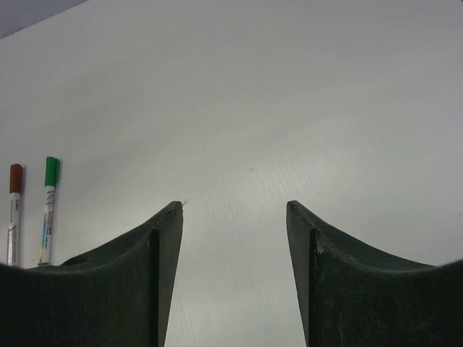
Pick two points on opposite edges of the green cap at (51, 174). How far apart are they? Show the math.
Actual size ~ 3.6 cm
Edge pixels: (51, 185), (53, 157)
Size in pixels = sqrt((53 - 51)**2 + (185 - 157)**2) = 28 px
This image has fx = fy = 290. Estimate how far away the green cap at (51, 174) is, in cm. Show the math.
Depth = focal length * actual size / size in pixels = 290 * 3.6 / 28 = 37.3 cm
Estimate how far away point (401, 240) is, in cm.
24.8
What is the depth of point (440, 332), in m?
0.042
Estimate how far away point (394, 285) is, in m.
0.048
